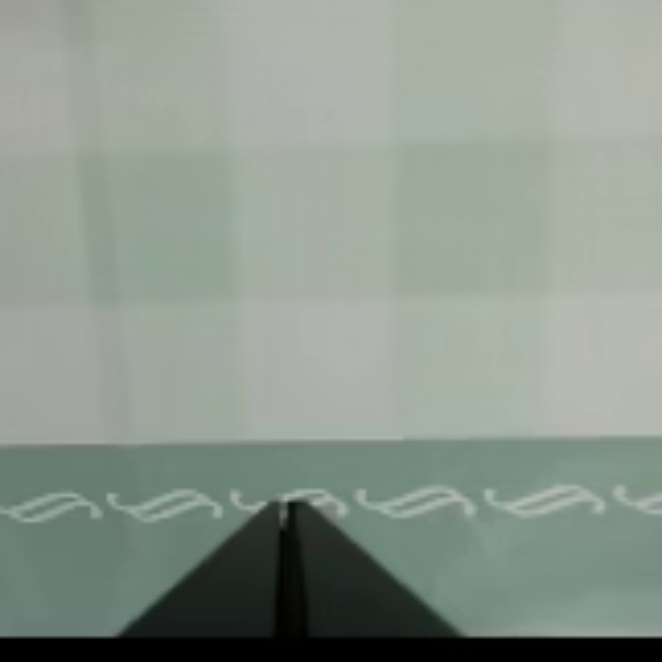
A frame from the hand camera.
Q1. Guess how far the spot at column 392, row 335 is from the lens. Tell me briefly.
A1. In camera coordinates, the spot at column 392, row 335 has a depth of 262 mm.

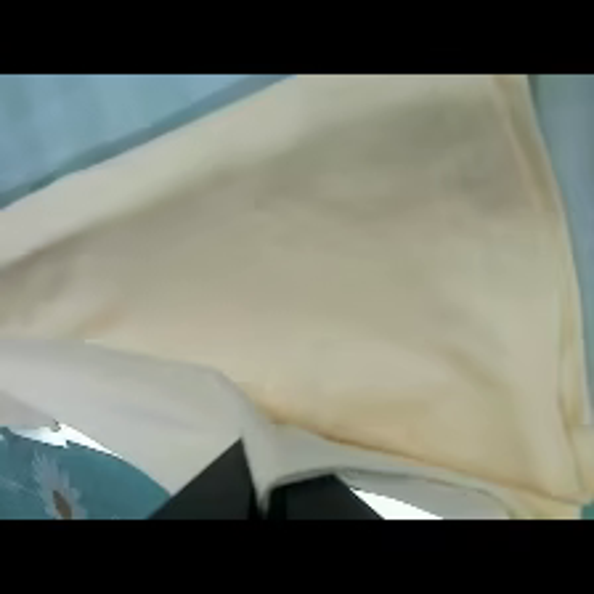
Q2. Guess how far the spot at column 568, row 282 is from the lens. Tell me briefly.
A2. In camera coordinates, the spot at column 568, row 282 has a depth of 198 mm.

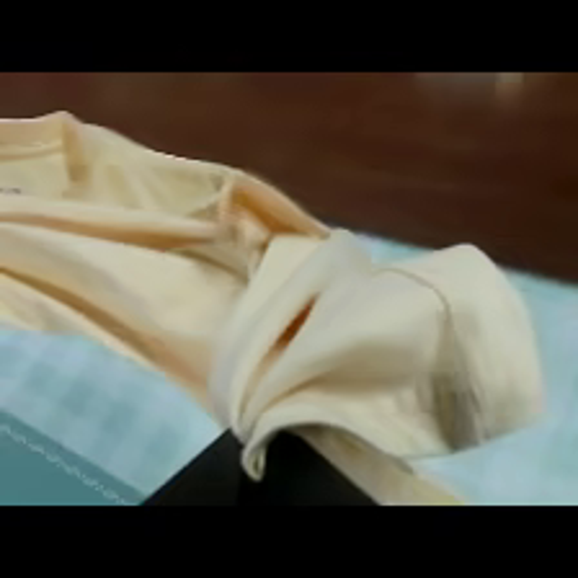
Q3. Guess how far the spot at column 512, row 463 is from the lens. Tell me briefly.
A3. In camera coordinates, the spot at column 512, row 463 has a depth of 506 mm.

